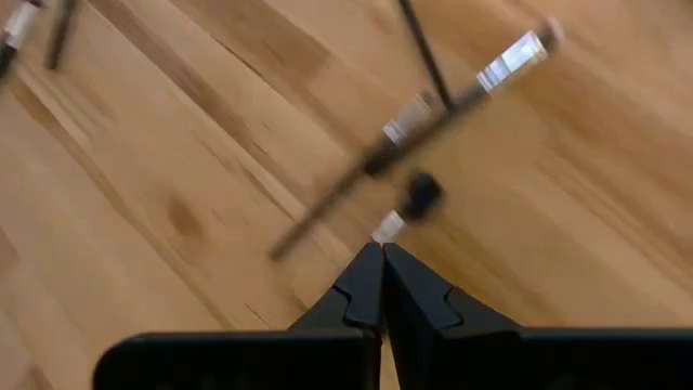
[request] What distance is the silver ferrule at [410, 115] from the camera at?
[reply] Approx. 211 mm.
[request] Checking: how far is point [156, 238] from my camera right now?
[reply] Approx. 243 mm.
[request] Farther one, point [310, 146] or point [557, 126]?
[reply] Point [310, 146].
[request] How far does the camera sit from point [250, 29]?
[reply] Approx. 247 mm.
